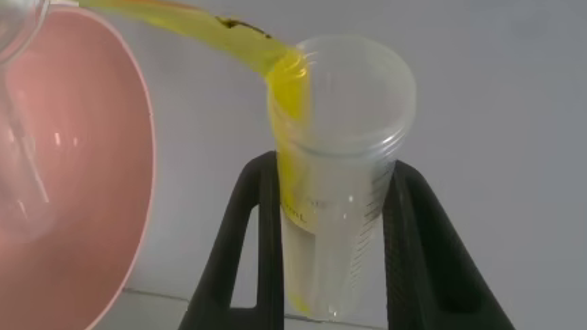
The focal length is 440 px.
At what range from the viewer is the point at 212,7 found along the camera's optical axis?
0.290 meters

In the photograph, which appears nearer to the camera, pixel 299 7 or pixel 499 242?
pixel 299 7

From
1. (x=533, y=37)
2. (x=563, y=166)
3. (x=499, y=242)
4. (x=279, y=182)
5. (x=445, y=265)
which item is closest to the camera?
(x=445, y=265)

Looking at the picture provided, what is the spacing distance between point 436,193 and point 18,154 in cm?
26.5

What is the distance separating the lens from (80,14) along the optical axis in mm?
187

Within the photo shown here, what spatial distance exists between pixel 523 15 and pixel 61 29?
9.88 inches

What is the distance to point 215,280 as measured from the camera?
8.4 centimetres

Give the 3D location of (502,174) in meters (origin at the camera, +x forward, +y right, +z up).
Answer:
(0.310, 0.147, -0.007)

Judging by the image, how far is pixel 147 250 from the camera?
38.0cm

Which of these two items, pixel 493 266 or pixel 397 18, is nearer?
pixel 397 18

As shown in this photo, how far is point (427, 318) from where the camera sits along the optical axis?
0.245ft

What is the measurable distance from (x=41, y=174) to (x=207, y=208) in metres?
0.141

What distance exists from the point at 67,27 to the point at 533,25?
10.03 inches

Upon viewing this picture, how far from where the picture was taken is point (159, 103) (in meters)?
0.322

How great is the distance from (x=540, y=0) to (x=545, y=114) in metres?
0.072

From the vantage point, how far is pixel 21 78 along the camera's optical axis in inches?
8.16

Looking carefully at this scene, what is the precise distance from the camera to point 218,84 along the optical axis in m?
0.311

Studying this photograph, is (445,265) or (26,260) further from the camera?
(26,260)

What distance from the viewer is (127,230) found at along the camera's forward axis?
252 mm

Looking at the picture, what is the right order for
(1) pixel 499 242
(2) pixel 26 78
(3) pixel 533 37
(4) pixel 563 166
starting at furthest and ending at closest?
(1) pixel 499 242, (4) pixel 563 166, (3) pixel 533 37, (2) pixel 26 78

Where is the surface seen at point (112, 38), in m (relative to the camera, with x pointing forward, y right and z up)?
(0.210, -0.085, 0.059)

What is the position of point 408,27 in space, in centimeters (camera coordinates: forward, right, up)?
(28.0, 7.2, 8.5)

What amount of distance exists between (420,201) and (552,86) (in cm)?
23.2
